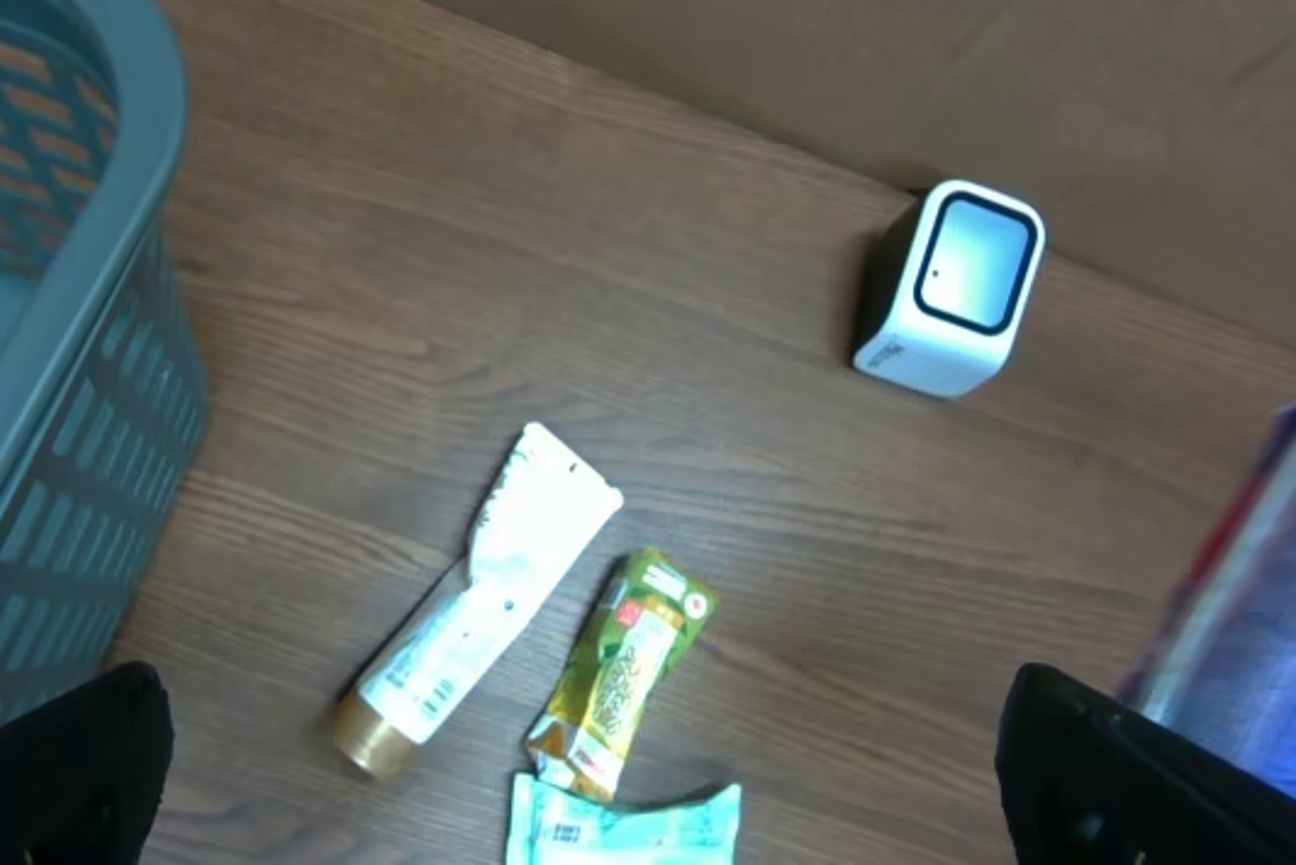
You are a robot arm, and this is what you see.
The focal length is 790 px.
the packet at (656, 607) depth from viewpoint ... 44.7cm.
